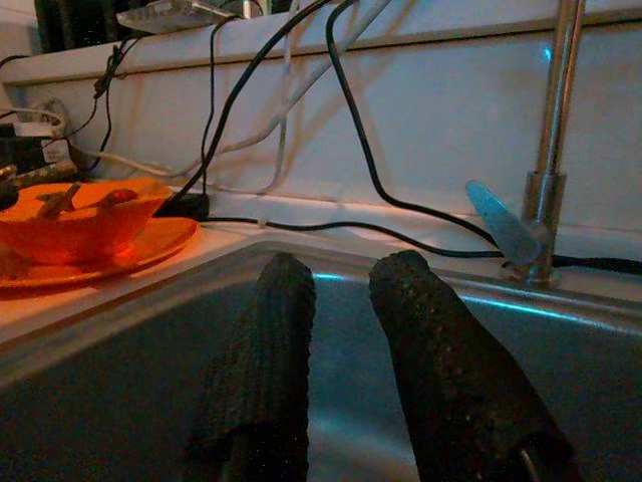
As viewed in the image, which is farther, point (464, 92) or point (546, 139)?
point (464, 92)

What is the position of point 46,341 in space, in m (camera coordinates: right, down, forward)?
(-0.164, 0.065, 0.242)

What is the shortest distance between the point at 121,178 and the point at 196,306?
38.4 centimetres

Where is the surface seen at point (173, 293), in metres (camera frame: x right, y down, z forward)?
(-0.112, 0.045, 0.309)

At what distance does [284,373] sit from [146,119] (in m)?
0.573

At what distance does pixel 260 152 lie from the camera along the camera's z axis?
1.556ft

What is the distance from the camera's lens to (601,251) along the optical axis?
1.054ft

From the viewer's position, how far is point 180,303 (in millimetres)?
300

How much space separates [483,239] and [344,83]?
177 mm

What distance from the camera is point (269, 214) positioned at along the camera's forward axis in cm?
48.1

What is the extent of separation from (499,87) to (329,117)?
0.164m

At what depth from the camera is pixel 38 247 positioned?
0.328 m

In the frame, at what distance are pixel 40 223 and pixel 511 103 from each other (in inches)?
15.10

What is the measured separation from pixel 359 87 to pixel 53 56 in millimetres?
525

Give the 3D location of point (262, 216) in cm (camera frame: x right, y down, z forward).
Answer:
(-6.8, -2.2, 48.4)

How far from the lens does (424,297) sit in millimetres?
78

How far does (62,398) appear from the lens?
0.229m

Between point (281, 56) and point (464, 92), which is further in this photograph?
point (281, 56)

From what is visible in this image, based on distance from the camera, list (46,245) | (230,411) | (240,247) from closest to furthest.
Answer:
1. (230,411)
2. (46,245)
3. (240,247)

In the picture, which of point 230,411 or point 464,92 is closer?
point 230,411

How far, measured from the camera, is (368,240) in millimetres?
413

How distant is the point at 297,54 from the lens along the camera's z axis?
1.354 feet

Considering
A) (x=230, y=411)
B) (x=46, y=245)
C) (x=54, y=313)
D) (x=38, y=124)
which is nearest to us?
(x=230, y=411)
